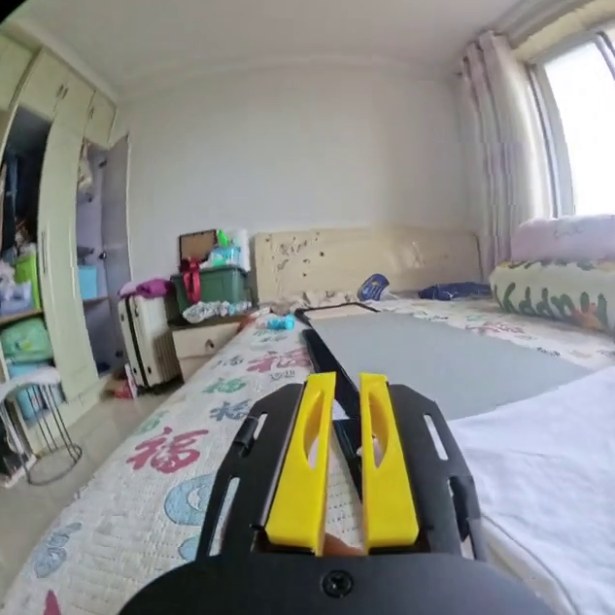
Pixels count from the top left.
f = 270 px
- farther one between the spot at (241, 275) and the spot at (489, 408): the spot at (241, 275)
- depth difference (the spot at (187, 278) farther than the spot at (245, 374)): 1.9 meters
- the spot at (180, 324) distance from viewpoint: 2.7 meters
